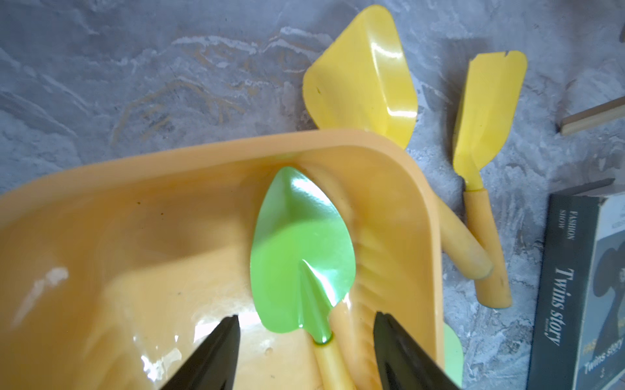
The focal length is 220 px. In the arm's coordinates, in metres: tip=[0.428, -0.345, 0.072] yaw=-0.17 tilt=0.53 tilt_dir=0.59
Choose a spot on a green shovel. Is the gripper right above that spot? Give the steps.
Green shovel: at (302, 262)
Spot straight below the gripper: (282, 284)
Gap right in the image ≈ 0.012 m
Gap up in the image ≈ 0.011 m
Image right, in the arm's axes = (cos(yaw), sin(yaw)) = (cos(-0.17), sin(-0.17)) = (0.986, -0.169)
Image up, in the arm's axes = (-sin(yaw), cos(yaw)) = (0.169, 0.986)
Move = gap right × image right + gap up × image up = 0.012 × (0.986, -0.169) + 0.011 × (0.169, 0.986) = (0.014, 0.009) m
New position = tip + move = (0.428, -0.345) + (0.014, 0.009) = (0.442, -0.336) m
Length of the move = √(0.014² + 0.009²) = 0.017 m
Lined up (within 0.02 m)? 0.017 < 0.02, so yes
